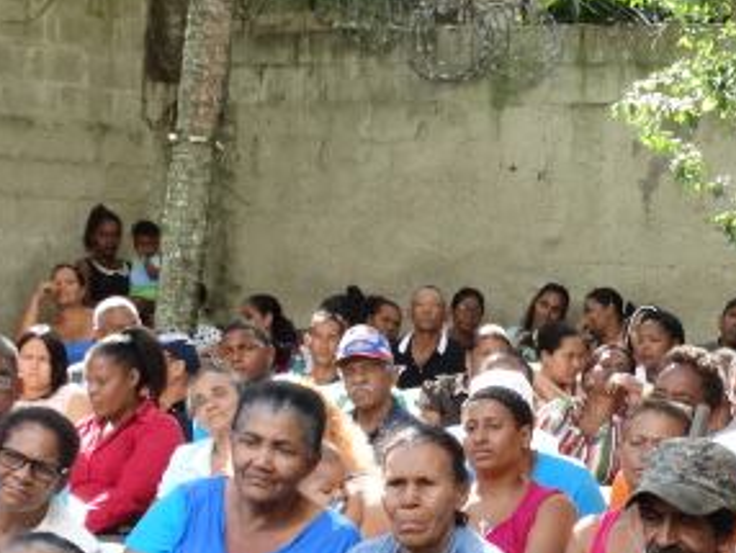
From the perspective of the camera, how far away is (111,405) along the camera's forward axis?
725 centimetres

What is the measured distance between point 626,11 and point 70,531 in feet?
29.9

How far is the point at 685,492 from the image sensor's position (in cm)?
422

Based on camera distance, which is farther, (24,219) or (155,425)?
(24,219)

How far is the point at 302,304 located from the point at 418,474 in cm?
962

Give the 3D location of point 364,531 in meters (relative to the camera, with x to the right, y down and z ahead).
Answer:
(-0.01, 0.77, 6.06)

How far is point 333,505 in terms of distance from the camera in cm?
636

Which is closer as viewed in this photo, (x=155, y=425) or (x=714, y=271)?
(x=155, y=425)

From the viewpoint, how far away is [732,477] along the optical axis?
14.1ft

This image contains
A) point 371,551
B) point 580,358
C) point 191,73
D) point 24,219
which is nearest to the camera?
point 371,551

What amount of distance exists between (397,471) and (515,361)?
379 centimetres

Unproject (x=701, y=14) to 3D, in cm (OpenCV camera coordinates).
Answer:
(142, -111, 860)

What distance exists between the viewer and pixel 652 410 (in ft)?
19.6

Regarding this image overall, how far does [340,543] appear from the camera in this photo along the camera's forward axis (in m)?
5.28

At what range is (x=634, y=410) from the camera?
6267 millimetres

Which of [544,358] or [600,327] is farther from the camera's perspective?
[600,327]

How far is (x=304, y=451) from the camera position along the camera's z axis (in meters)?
5.36

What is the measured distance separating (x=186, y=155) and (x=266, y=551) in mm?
6300

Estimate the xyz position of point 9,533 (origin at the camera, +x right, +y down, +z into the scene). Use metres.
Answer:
(-0.99, 0.71, 5.56)

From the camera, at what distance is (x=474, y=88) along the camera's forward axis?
536 inches

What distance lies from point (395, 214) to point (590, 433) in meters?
5.97

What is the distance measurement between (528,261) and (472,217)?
1.90ft

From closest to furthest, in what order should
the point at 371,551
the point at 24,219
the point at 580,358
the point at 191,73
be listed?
the point at 371,551 → the point at 580,358 → the point at 191,73 → the point at 24,219
